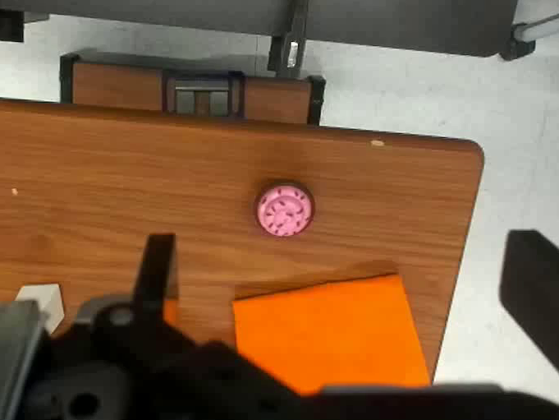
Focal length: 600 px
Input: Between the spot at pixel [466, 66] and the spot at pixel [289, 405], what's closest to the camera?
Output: That would be the spot at pixel [289, 405].
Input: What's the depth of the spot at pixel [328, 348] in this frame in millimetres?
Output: 572 mm from the camera.
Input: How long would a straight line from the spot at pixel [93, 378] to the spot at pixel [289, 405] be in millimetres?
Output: 42 mm or so.
